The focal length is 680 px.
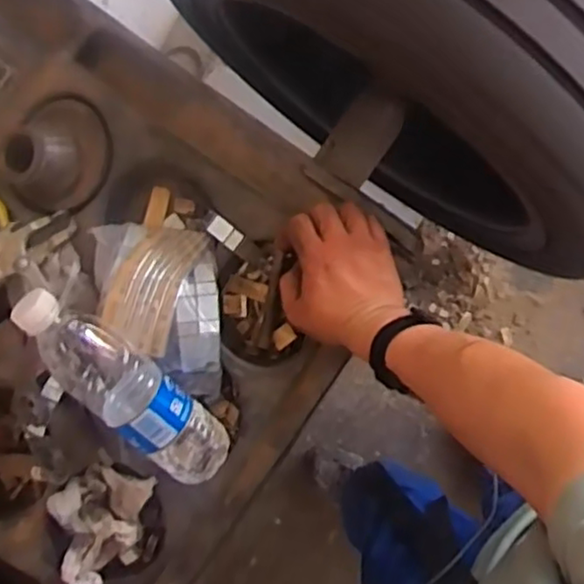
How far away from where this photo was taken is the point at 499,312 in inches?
54.14

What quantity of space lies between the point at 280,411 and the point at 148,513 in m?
0.160

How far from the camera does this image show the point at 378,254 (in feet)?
1.972

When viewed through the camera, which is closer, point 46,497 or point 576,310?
point 46,497

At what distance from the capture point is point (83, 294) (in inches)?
23.93

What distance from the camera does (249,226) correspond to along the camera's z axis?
64.8 centimetres

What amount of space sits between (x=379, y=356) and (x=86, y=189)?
11.92 inches

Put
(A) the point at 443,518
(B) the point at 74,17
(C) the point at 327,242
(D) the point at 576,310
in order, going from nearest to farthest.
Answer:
1. (C) the point at 327,242
2. (B) the point at 74,17
3. (A) the point at 443,518
4. (D) the point at 576,310

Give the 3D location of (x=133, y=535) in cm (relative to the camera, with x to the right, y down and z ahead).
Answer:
(-14.3, 22.0, 62.7)

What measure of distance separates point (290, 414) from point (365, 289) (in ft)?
0.468

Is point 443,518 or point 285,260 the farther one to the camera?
point 443,518

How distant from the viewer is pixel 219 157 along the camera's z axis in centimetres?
65.4

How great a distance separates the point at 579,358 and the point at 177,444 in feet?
3.239

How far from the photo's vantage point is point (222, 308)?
0.636 meters

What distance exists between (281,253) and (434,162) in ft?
1.127

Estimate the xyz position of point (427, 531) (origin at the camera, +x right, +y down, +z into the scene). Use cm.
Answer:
(15.9, 27.9, 79.5)

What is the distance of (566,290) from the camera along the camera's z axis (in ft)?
4.456

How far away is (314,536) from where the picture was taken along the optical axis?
139.7cm

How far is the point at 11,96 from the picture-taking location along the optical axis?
0.644 m

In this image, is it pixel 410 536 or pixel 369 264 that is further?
pixel 410 536

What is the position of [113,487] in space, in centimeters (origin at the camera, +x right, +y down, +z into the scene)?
(-16.2, 17.7, 62.9)

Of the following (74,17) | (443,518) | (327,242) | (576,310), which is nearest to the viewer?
(327,242)

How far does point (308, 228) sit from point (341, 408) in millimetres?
859
